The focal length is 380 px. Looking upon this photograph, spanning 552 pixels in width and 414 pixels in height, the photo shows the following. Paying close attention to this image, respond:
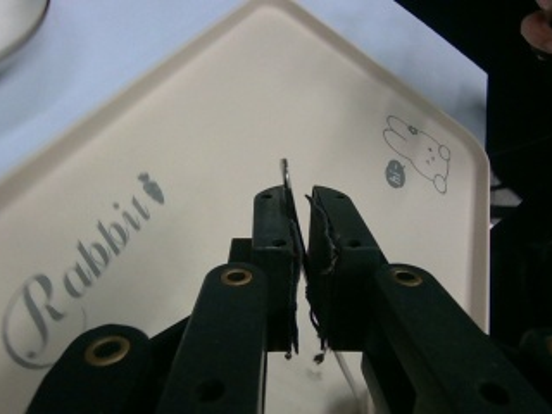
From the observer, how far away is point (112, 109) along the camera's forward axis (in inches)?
7.99

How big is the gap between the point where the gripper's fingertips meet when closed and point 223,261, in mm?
90

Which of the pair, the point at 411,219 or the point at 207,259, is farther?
the point at 411,219

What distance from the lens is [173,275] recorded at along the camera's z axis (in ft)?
0.585

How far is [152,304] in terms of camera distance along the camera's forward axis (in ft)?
0.547

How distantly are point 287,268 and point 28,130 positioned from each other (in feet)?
0.570

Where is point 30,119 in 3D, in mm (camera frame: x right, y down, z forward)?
(-127, -45, 188)

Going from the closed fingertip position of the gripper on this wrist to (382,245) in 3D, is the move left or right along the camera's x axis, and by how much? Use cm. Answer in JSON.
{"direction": "right", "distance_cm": 6.5}

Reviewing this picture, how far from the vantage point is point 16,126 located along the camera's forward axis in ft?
0.600

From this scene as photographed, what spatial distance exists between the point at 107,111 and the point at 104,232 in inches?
2.75

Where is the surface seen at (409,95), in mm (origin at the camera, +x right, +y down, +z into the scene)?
(130, -108, 368)

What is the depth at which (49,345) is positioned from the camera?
14.0 cm

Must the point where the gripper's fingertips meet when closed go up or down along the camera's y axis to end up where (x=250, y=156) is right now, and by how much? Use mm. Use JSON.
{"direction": "up", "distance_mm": 40}

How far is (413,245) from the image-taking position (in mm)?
268

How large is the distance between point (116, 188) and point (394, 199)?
19.7 centimetres

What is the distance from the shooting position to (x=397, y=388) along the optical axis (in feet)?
0.213

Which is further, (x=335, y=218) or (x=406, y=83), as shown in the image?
(x=406, y=83)

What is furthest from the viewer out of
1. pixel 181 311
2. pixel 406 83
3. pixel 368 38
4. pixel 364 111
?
pixel 368 38

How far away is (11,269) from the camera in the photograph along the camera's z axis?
5.79 inches

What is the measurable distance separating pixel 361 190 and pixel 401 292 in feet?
0.693

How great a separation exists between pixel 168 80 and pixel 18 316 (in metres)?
0.162

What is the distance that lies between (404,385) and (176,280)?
13.3cm

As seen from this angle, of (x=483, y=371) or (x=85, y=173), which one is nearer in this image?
(x=483, y=371)

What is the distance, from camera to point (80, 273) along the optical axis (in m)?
0.159

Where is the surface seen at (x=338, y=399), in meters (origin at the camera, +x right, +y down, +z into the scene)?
(0.031, 0.095, 0.184)

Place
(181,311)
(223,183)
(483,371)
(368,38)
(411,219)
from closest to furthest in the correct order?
1. (483,371)
2. (181,311)
3. (223,183)
4. (411,219)
5. (368,38)

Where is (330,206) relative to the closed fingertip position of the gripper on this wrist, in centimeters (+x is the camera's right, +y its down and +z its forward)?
(0.8, -0.8, -1.7)
